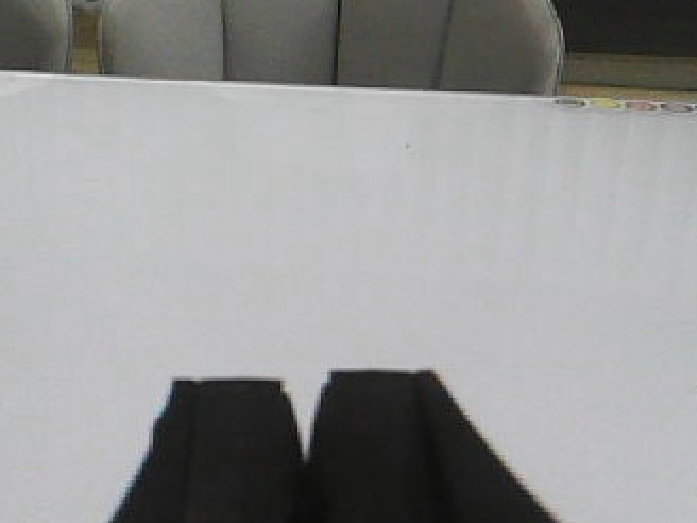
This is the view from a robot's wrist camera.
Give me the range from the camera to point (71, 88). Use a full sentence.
Point (71, 88) sits 85.7 centimetres from the camera.
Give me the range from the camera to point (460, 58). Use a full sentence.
Point (460, 58) sits 109.8 centimetres from the camera.
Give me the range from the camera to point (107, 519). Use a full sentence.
Point (107, 519) sits 40.0 centimetres from the camera.
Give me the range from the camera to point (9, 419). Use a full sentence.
Point (9, 419) sits 44.8 centimetres from the camera.
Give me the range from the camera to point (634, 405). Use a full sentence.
Point (634, 405) sits 49.1 centimetres from the camera.
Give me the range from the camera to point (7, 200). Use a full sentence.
Point (7, 200) sits 64.9 centimetres from the camera.
